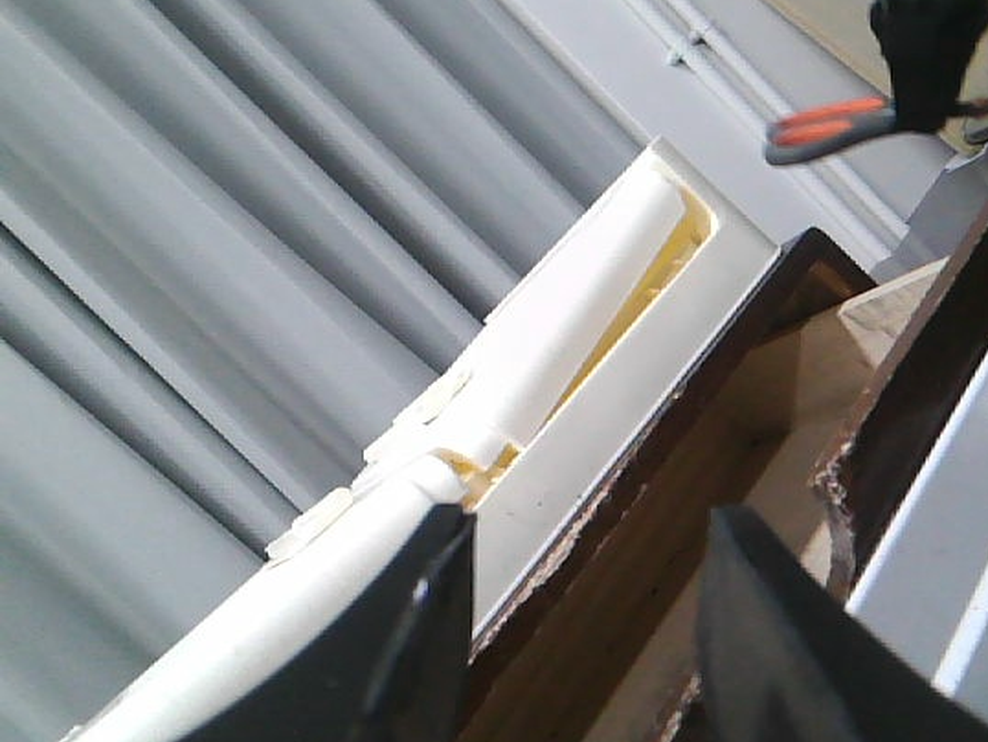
Work out how far the gripper fingertips are from the drawer at [810, 412]. In metres, please. -> About 0.318 m.
How far does the arm still need to advance before the fingertips are even with the scissors at [821, 131]? In metres, please. -> About 0.379 m.
how far is the scissors at [821, 131] off the gripper centerline, left or right? In metres, please. -> Right: 0.128 m.
